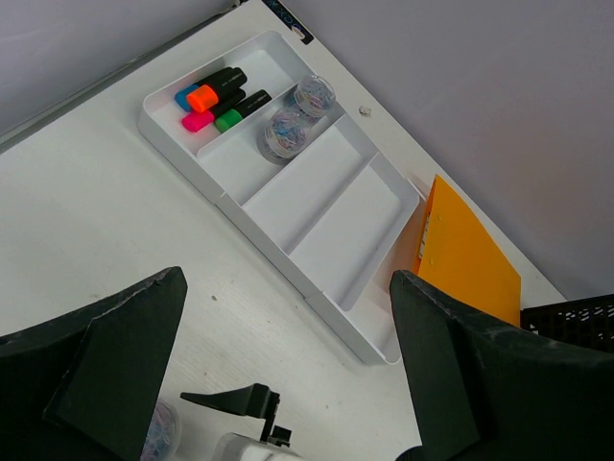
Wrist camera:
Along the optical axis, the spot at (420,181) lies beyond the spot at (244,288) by twenty-four centimetres.
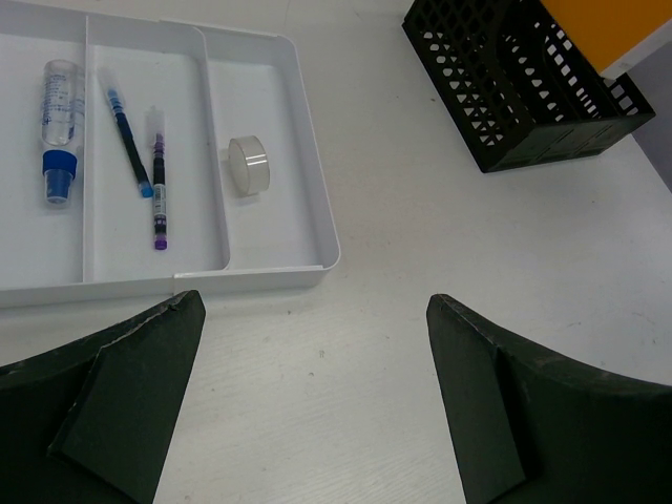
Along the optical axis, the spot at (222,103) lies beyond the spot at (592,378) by thirty-five centimetres.
